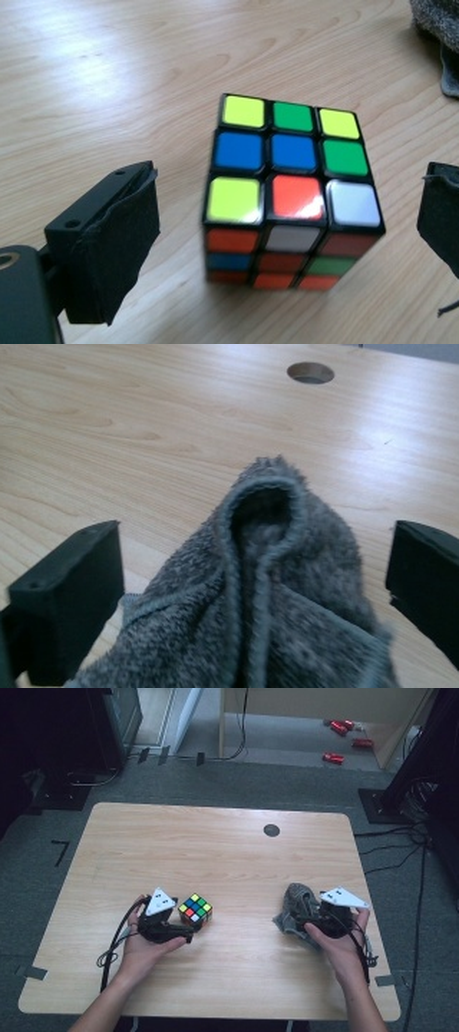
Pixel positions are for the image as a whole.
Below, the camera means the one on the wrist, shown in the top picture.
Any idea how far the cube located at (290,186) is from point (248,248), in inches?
1.0 in
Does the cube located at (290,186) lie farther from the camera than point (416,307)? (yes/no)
No
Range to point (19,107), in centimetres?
19.0 cm
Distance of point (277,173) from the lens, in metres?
0.085 m
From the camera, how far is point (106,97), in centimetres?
20.0 cm
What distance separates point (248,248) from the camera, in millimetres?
101 mm
